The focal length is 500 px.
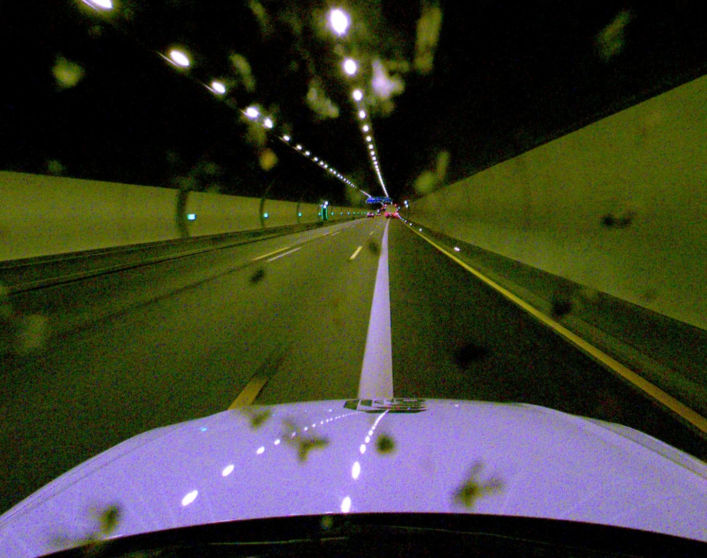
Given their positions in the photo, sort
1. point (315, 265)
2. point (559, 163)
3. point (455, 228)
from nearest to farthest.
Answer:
1. point (559, 163)
2. point (315, 265)
3. point (455, 228)

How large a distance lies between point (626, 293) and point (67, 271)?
11.6 meters

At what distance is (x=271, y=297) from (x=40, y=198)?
46.9ft

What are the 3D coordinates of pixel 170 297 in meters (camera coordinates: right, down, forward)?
(-3.37, 0.29, 9.63)

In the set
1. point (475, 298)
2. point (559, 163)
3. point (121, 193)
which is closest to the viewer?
point (475, 298)

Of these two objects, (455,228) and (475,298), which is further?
(455,228)

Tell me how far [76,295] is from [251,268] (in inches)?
191

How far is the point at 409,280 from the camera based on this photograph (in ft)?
36.5

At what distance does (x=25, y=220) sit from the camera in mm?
18242

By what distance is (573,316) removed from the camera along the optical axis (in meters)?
6.70

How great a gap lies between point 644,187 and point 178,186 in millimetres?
27566

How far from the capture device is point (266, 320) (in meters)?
7.42

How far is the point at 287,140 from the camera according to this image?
39220 millimetres

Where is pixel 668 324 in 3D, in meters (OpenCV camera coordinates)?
(3.81, 0.53, 5.97)

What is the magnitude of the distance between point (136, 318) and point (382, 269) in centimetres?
696

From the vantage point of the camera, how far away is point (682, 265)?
6.34 metres

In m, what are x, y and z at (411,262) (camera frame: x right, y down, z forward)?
(1.81, -0.55, 15.29)

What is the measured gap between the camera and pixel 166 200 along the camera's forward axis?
96.1ft

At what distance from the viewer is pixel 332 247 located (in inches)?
876

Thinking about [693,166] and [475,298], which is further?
[475,298]

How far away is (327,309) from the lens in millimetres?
8154

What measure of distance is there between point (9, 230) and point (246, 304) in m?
13.4

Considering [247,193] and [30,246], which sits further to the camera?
[247,193]
